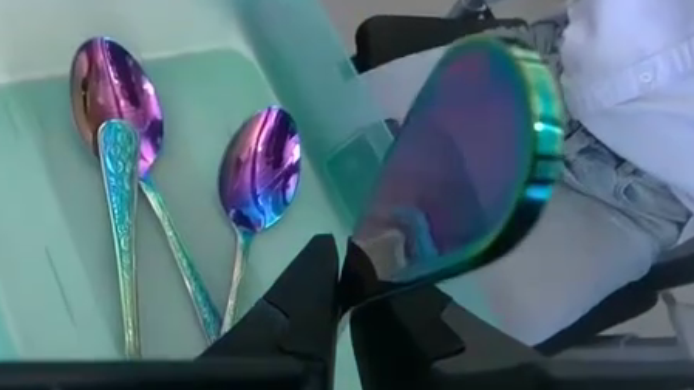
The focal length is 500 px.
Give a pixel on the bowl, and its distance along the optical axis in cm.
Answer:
[14, 180], 21.2 cm

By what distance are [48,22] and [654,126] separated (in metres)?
0.573

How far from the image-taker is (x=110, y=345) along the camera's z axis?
0.210 metres

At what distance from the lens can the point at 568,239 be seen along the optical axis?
67.8 cm

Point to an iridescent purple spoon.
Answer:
(462, 149)

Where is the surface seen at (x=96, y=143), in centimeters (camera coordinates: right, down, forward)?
(-11.9, -2.4, 22.6)

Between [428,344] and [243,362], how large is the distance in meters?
0.034

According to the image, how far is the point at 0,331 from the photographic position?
0.626 feet

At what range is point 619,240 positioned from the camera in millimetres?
678

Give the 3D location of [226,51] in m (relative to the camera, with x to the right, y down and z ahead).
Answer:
(-0.074, -0.088, 0.298)

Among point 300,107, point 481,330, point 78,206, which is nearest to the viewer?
point 481,330

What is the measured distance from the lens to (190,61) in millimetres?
283

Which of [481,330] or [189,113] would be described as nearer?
[481,330]

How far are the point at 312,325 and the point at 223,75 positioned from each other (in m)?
0.251

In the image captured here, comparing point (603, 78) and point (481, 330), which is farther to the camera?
point (603, 78)

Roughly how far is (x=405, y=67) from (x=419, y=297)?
634mm

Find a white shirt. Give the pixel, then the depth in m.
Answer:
[679,41], 0.509 m

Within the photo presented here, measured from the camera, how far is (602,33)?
542 mm

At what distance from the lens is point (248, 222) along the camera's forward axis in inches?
9.85

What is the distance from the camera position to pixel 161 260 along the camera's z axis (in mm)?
233
